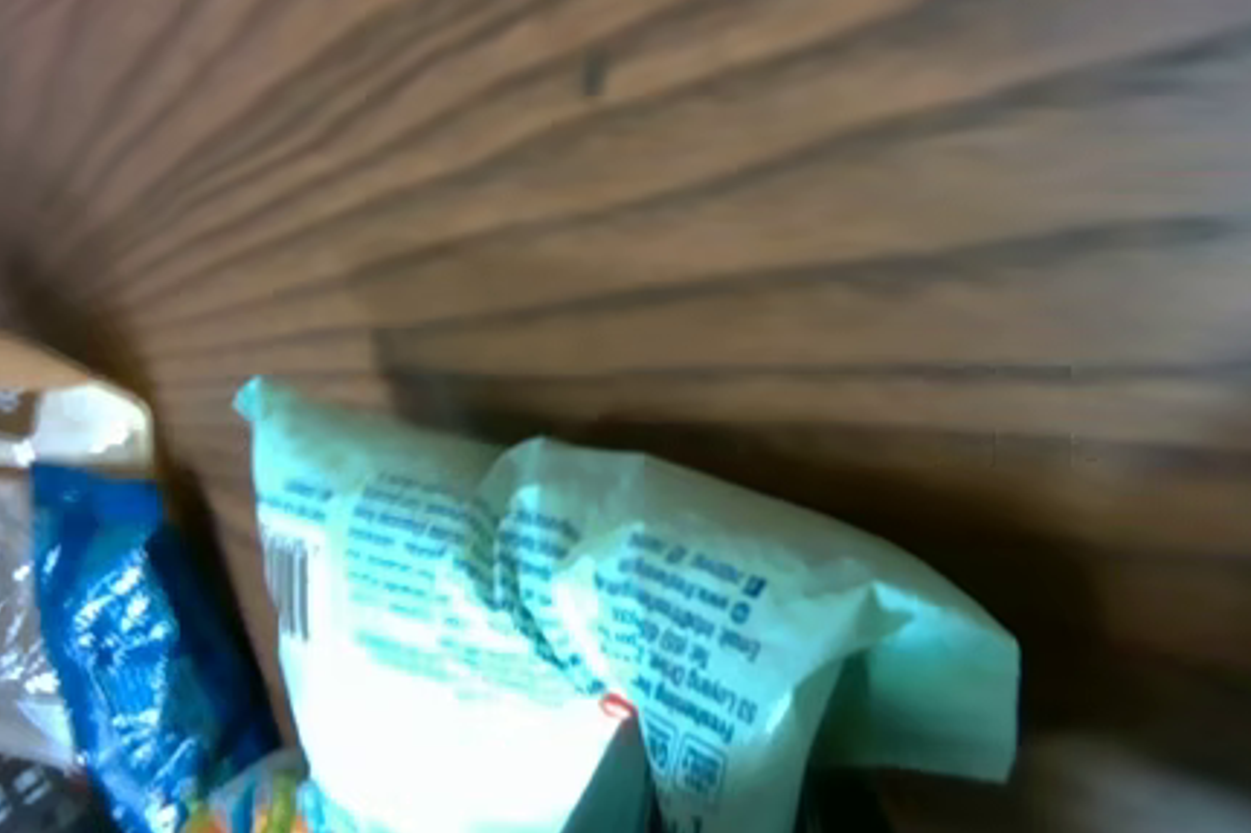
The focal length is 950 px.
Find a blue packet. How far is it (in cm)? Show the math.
Position in the image: (161, 680)
Opposite edges: (61, 686), (212, 604)
Apparent size = sqrt((212 - 61)^2 + (686 - 604)^2) = 172 px
True size ≈ 5.1 cm
Distance = focal length * true size / apparent size = 950 * 5.1 / 172 = 28.2 cm
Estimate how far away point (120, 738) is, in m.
0.283
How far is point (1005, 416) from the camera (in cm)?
8.3
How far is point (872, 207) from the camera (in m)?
0.085
